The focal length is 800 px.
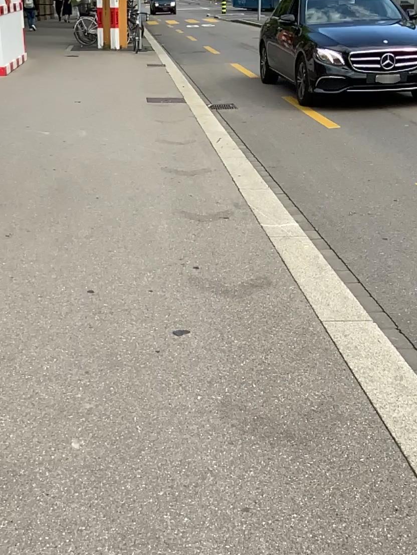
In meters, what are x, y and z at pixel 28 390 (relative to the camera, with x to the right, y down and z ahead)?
(-0.66, 0.42, 2.91)

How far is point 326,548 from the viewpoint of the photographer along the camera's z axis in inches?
84.0

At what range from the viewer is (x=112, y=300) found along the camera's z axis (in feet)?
12.5

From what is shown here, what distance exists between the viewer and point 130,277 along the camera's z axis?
13.5ft

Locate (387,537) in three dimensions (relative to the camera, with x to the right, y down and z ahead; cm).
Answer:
(49, 72, 219)

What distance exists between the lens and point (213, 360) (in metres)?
3.23

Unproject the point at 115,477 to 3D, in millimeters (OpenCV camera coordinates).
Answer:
(-283, 611, 2405)

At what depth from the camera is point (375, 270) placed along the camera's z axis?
4557mm

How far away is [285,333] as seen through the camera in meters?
3.52

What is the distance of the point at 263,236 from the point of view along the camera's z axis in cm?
490

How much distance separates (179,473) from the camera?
244 cm

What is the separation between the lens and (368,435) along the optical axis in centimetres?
272
